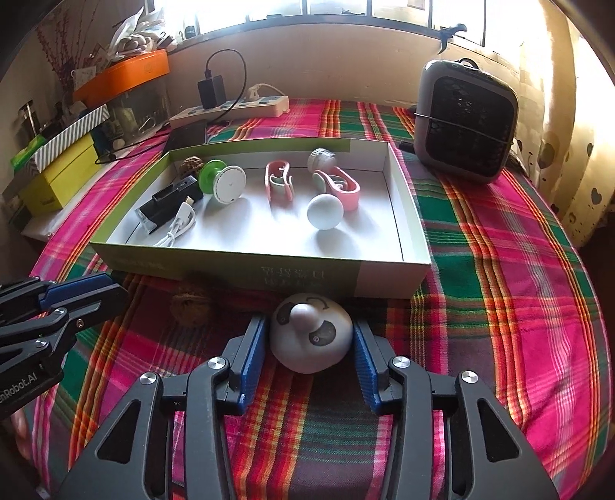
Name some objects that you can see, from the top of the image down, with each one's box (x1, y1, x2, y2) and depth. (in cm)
- gray portable fan heater: [414, 60, 518, 183]; 16.7 cm
- black power adapter: [198, 69, 226, 110]; 35.0 cm
- white cable: [245, 83, 285, 102]; 36.8 cm
- white power strip: [170, 95, 289, 129]; 34.7 cm
- shallow cardboard box: [91, 138, 430, 298]; 15.8 cm
- pink clip: [264, 160, 294, 202]; 19.7 cm
- pink clip: [313, 167, 360, 211]; 18.7 cm
- black plastic device: [135, 175, 203, 233]; 17.8 cm
- white ball: [307, 194, 344, 230]; 15.9 cm
- white cable: [154, 197, 196, 247]; 17.6 cm
- white ball: [289, 303, 320, 333]; 10.5 cm

